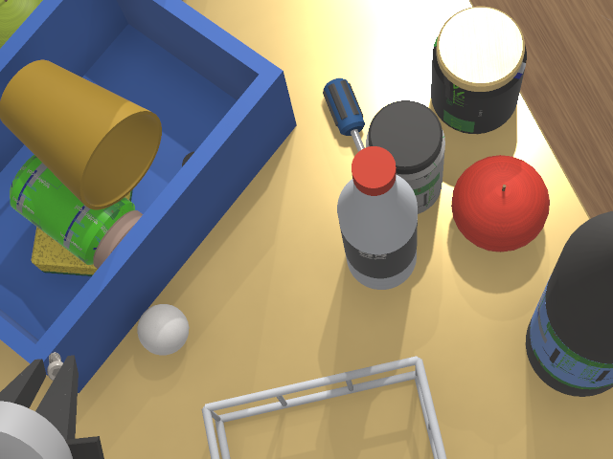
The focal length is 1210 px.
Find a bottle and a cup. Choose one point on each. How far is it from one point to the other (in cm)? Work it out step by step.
Bottle: pixel (378, 221), depth ≈ 87.1 cm
Cup: pixel (76, 130), depth ≈ 91.3 cm
Offset in the image plane ≈ 23.6 cm
Depth offset = 91.3 − 87.1 = 4.2 cm
Total distance = √(offset in the image plane² + depth offset²) = √(23.6² + 4.2²) = 24.0 cm
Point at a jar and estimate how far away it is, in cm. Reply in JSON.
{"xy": [412, 146], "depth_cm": 93.3}
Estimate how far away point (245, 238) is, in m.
1.052
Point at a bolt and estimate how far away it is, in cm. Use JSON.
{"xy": [54, 365], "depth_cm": 78.3}
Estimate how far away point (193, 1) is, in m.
1.120
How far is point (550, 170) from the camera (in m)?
1.046
